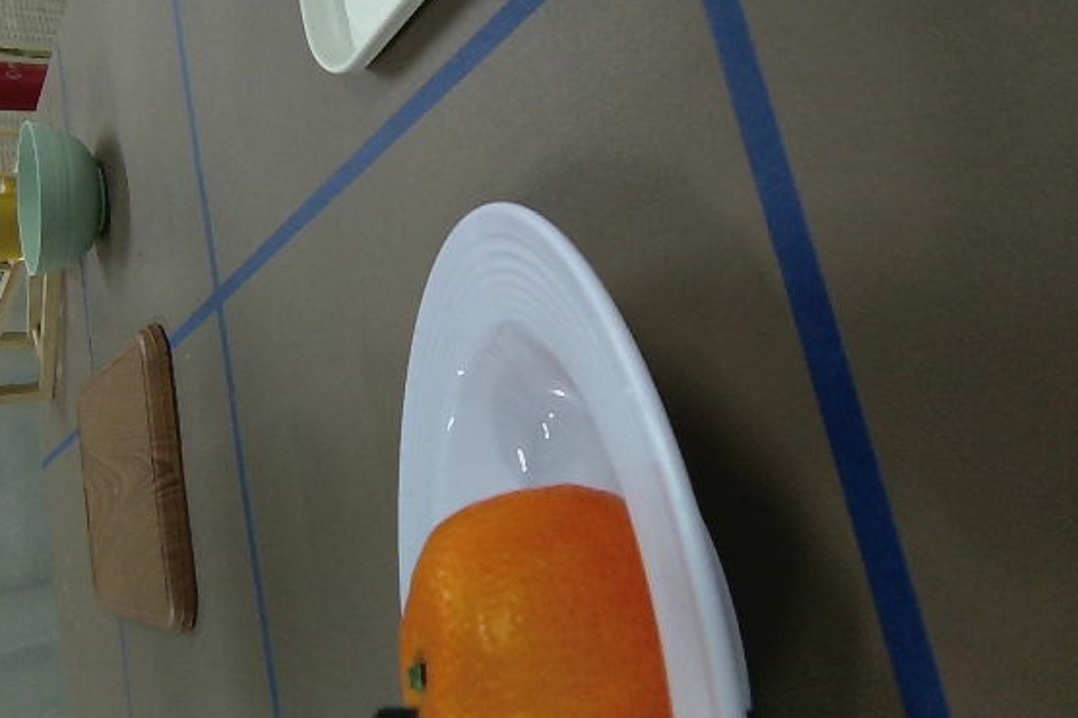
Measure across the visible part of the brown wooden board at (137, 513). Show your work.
True size ≈ 20.2 cm
Opposite edges: (121, 353), (149, 623)
Size in pixels = sqrt((149 - 121)^2 + (623 - 353)^2) = 271 px
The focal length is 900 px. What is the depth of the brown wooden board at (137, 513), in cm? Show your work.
Depth = focal length * true size / size in pixels = 900 * 20.2 / 271 = 67.1 cm
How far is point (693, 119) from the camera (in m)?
0.223
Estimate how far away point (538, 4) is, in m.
0.272
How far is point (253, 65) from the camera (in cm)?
47.4
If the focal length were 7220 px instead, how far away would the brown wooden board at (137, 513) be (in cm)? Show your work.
Depth = focal length * true size / size in pixels = 7220 * 20.2 / 271 = 538.2 cm
